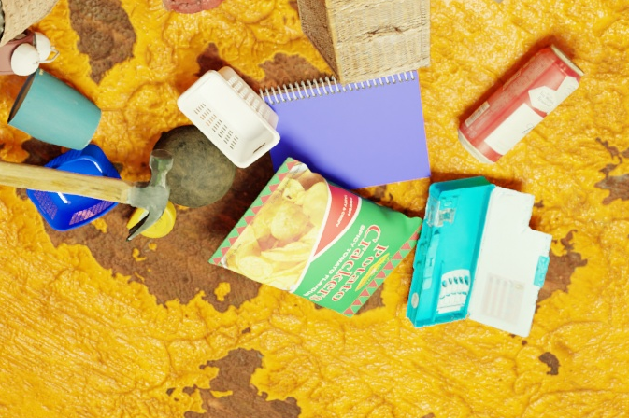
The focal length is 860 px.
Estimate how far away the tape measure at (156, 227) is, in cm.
122.0
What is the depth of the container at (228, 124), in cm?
112.5
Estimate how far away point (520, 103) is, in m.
1.07
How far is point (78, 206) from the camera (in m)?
1.16
